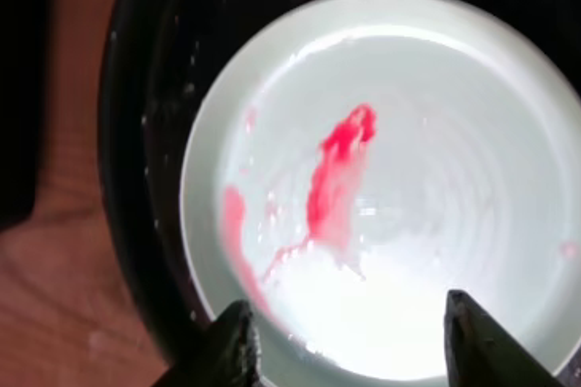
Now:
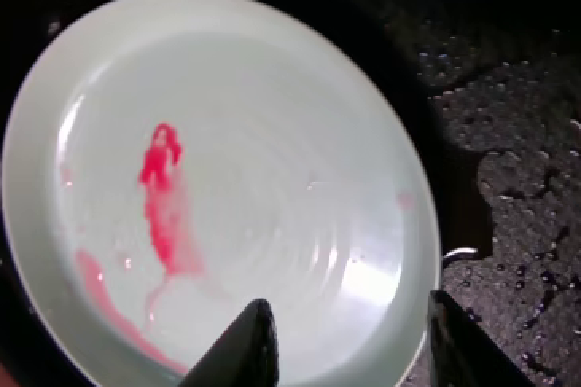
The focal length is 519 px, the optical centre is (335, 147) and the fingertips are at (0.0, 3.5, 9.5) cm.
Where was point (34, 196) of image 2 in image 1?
[217, 128]
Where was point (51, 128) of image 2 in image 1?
[259, 74]
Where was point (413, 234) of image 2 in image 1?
[567, 283]
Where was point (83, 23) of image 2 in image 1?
out of view
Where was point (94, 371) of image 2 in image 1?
[209, 298]
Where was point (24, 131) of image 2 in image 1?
[238, 71]
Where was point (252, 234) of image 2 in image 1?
[409, 230]
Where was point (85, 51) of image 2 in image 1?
[326, 22]
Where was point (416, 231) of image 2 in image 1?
[572, 281]
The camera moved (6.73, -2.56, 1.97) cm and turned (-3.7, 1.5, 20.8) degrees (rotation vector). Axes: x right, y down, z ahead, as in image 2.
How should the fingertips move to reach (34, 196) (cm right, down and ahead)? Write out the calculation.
Match in image 1: (217, 128)
Lens distortion: small
Without the rotation = (217, 128) rotated by (3.7, -1.5, -20.8) degrees = (198, 141)
Disparity in x = 198 - 34 = 164 px
Pixels from centre = 198 - 335 = -137 px
Depth = (focal length · move right - pixels from centre · move ahead) / disparity = (519 · 6.73 - (-137) · 1.97) / 164 = (3492.87 - (-269.89)) / 164 = 3762.76 / 164 = 22.9 cm
Right of the camera ≈ -13.5 cm
Down from the camera ≈ 2.2 cm
From the fingertips = (right, down, depth) - fingertips = (-13.5, 2.2, 22.9) - (0.0, 3.5, 9.5) = (-13.5, -1.3, 13.4) cm
Would closing now pinch that exact spot? no
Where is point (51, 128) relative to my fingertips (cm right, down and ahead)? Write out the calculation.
Match in image 1: (259, 74)
Lens distortion: small
Without the rotation = (259, 74) rotated by (3.7, -1.5, -20.8) degrees = (217, 75)
Disparity in x = 217 - 51 = 166 px
Pixels from centre = 217 - 335 = -118 px
Depth = (focal length · move right - pixels from centre · move ahead) / disparity = (519 · 6.73 - (-118) · 1.97) / 166 = (3492.87 - (-232.46)) / 166 = 3725.33 / 166 = 22.4 cm
Right of the camera = (x - centre x) · depth / focal length = (51 - 335) · 22.4 / 519 = -12.3 cm
Down from the camera = (y - centre y) · depth / focal length = (128 - 147) · 22.4 / 519 = -0.8 cm
From the fingertips = (right, down, depth) - fingertips = (-12.3, -0.8, 22.4) - (0.0, 3.5, 9.5) = (-12.3, -4.3, 12.9) cm
Would closing now pinch that exact spot? no
